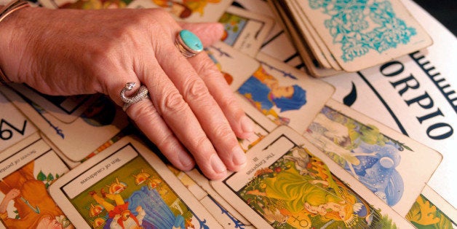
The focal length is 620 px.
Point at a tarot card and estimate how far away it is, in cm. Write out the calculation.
Position in the image: (373, 154)
Endpoints: (315, 117), (423, 186)
Size in pixels = √((423 - 315)² + (186 - 117)²) = 128 px
Actual size ≈ 9.3 cm
Depth = focal length × actual size / size in pixels = 620 × 9.3 / 128 = 45.0 cm
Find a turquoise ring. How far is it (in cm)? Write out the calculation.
Position in the image: (188, 43)
Endpoints: (178, 33), (198, 53)
Size in pixels = √((198 - 178)² + (53 - 33)²) = 28 px
Actual size ≈ 2.1 cm
Depth = focal length × actual size / size in pixels = 620 × 2.1 / 28 = 46.5 cm
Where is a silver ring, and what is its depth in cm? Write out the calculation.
Position in the image: (135, 97)
Endpoints: (122, 101), (146, 87)
Size in pixels = √((146 - 122)² + (101 - 87)²) = 28 px
Actual size ≈ 1.9 cm
Depth = focal length × actual size / size in pixels = 620 × 1.9 / 28 = 42.1 cm
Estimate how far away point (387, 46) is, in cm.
48.9
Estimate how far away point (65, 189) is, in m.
0.425
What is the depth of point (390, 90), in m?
0.488
